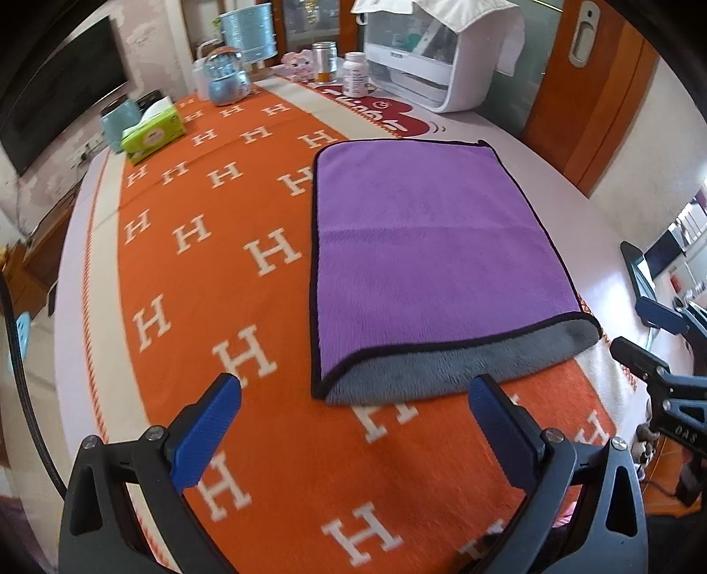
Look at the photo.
What's the depth of the spot at pixel column 541, row 251 in this frame, in meters?
Answer:
The camera is 0.261 m from the spot at pixel column 541, row 251.
What is the distance between the spot at pixel column 541, row 251 and the spot at pixel column 469, row 368, measured point to point, in meters?
Answer:
Roughly 0.185 m in a straight line.
When you look at this picture and think about how far things are from the camera, which would you say is nearer, the spot at pixel column 509, row 503 or the spot at pixel column 551, row 204?
Answer:
The spot at pixel column 509, row 503 sits closer.
Give the depth of the spot at pixel column 473, row 199 relative to the camera. Measure in meters.
Answer:
It's about 0.292 m away.
I'd like the distance from the camera to the spot at pixel column 267, row 100. Measure in meters.
Answer:
Roughly 0.452 m from the viewpoint.
What distance is the spot at pixel column 469, row 368 from the camera at, in meters?
Answer:
I'd say 0.195 m.
Report the depth value at the spot at pixel column 430, row 322. Measure in meters.
Answer:
0.220 m from the camera.
